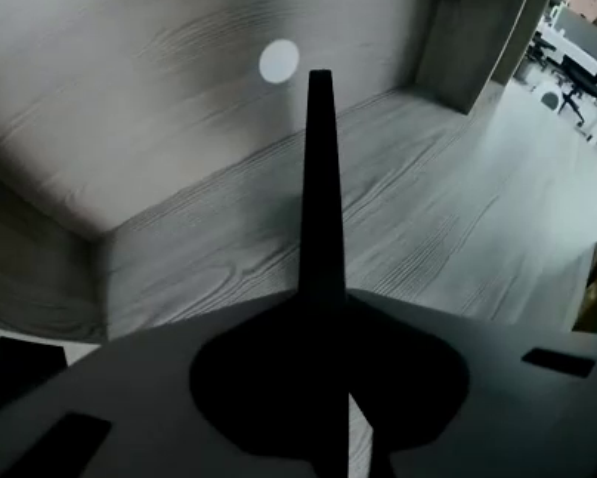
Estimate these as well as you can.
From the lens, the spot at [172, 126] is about 0.21 metres away.
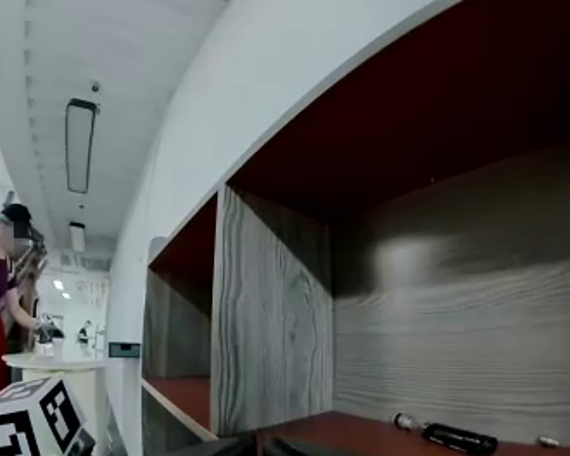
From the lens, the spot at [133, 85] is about 1.86 metres away.
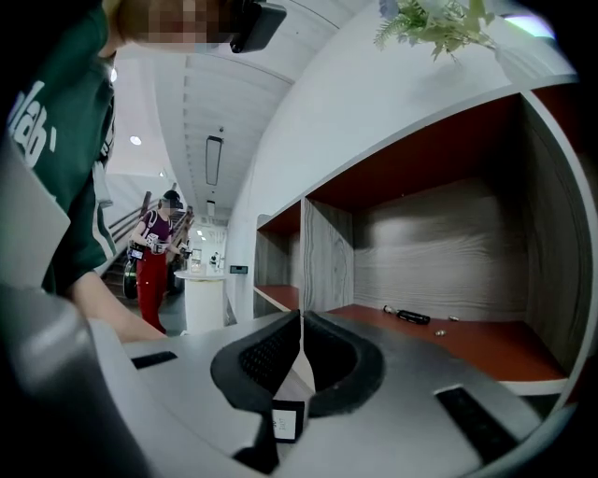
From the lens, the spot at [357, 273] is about 0.30 metres away.
